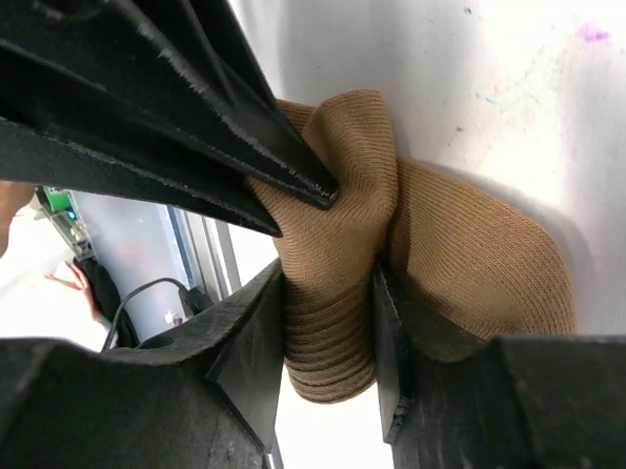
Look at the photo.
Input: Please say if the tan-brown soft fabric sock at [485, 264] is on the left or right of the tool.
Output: right
